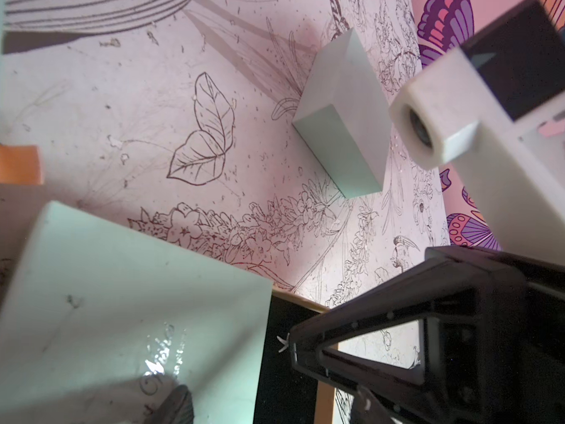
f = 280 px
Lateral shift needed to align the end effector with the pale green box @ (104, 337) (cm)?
left by 4.9
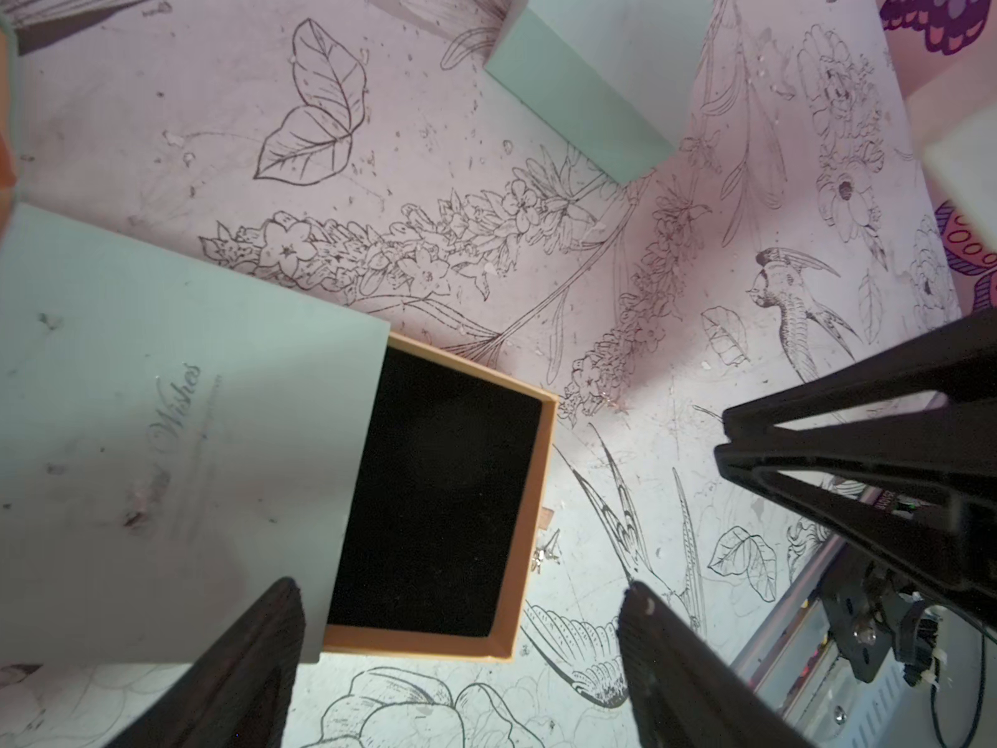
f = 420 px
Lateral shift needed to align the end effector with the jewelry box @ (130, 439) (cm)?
left by 7.9
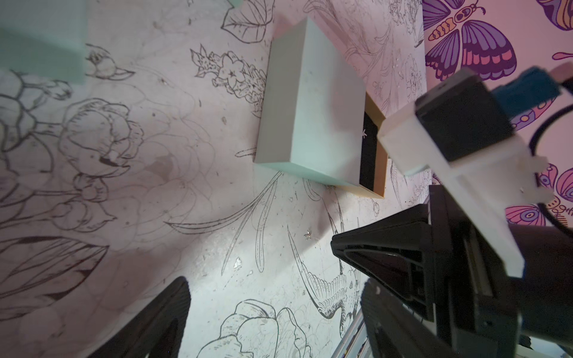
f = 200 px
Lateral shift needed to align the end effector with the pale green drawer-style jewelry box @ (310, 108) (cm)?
right by 2.2
